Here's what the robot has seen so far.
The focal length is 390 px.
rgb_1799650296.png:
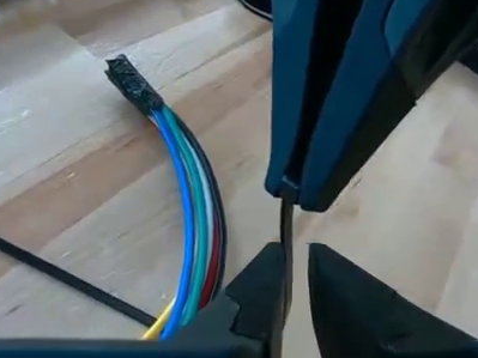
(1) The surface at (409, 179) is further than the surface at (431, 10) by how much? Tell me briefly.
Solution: About 21.1 cm further away.
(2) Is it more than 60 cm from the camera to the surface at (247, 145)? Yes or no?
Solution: No.
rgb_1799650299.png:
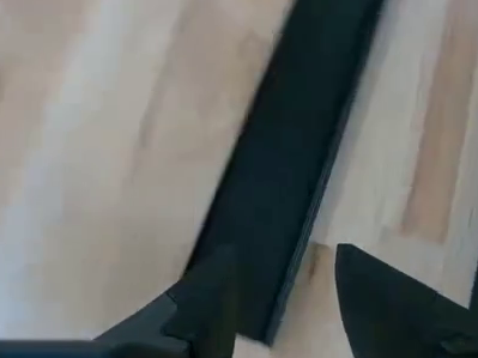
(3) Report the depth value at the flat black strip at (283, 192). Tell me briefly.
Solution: Approximately 18.7 cm.
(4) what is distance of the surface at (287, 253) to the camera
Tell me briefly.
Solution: 18.3 cm.
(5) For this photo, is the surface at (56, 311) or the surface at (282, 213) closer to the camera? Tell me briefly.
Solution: I'd say the surface at (56, 311).
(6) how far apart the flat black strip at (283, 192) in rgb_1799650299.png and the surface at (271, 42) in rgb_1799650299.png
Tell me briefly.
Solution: Just about 7.6 cm.
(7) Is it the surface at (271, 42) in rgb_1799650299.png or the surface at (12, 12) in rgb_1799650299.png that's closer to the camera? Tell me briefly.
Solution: The surface at (12, 12) in rgb_1799650299.png is nearer the lens.
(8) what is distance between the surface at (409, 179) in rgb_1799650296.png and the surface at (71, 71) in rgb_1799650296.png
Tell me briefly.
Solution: Close to 24.4 cm.
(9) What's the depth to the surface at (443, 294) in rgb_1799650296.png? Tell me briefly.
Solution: Maybe 22.7 cm.
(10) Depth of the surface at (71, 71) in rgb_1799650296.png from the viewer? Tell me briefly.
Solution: 25.1 cm or so.
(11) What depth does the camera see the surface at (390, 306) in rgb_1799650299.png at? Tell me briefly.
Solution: Close to 6.8 cm.
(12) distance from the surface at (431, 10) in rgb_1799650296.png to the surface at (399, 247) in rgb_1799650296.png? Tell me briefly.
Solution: ~19.5 cm
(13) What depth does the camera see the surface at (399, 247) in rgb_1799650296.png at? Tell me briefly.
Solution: About 24.0 cm from the camera.
